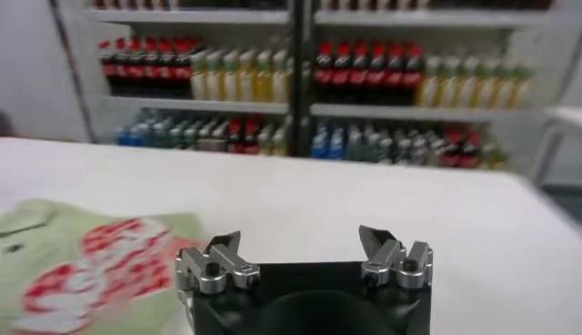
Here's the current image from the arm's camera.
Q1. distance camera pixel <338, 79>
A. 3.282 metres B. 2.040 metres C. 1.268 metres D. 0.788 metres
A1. C. 1.268 metres

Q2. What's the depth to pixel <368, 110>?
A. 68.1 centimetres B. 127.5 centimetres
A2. B. 127.5 centimetres

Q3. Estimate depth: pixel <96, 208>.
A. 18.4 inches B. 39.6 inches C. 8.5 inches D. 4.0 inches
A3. A. 18.4 inches

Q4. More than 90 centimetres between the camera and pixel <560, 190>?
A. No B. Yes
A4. B. Yes

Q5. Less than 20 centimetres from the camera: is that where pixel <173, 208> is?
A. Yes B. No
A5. B. No

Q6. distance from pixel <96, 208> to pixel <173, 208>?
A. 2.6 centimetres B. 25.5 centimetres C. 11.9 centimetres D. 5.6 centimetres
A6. C. 11.9 centimetres

